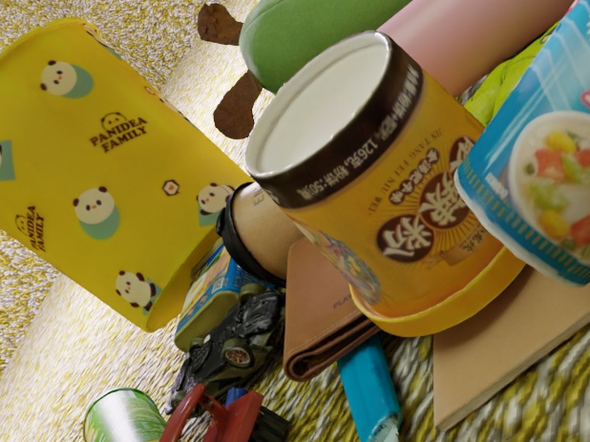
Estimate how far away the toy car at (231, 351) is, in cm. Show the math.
Opposite edges: (164, 412), (285, 297)
True span ≈ 13.3 cm
Span in pixels = √((285 − 164)² + (412 − 297)²) = 167 px
Focal length ≈ 880 px
Depth = focal length × true span / span in pixels = 880 × 13.3 / 167 = 70.1 cm
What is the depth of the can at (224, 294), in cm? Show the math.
Opposite edges: (245, 271), (174, 344)
True span ≈ 8.9 cm
Span in pixels = √((245 − 174)² + (344 − 271)²) = 102 px
Depth = focal length × true span / span in pixels = 880 × 8.9 / 102 = 76.8 cm
